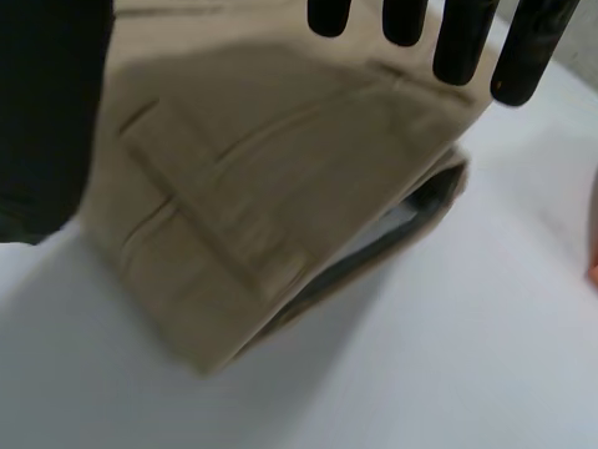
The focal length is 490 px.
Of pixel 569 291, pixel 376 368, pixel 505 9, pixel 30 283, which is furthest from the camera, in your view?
pixel 505 9

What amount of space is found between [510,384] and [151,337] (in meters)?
0.14

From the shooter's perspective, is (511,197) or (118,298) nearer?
(118,298)

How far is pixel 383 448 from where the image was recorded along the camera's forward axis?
15.1 cm

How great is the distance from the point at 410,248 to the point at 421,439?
0.08 m

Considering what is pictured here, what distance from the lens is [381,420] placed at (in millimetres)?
157

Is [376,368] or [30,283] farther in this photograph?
[376,368]

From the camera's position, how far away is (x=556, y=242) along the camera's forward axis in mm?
276

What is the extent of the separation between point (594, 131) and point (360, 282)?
0.39m

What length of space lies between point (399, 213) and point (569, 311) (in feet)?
0.34

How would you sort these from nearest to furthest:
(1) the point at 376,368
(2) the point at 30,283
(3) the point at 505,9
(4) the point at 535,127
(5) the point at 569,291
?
(2) the point at 30,283 < (1) the point at 376,368 < (5) the point at 569,291 < (4) the point at 535,127 < (3) the point at 505,9

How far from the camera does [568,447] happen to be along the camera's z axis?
184mm

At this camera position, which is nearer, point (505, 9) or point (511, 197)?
point (511, 197)

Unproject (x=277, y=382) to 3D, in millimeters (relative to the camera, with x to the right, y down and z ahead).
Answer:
(-6, 47, 149)

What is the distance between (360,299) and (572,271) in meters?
0.15

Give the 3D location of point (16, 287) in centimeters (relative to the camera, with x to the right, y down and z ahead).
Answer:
(-7.4, 1.6, 13.2)

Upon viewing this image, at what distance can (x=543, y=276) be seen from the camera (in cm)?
24.9

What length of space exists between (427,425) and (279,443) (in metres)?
0.05

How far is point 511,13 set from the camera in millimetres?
576

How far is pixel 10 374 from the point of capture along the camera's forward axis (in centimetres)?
12.0

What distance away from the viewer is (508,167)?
0.31 m

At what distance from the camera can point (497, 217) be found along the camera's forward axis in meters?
0.26

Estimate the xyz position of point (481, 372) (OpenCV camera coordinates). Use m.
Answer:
(0.070, 0.057, 0.189)
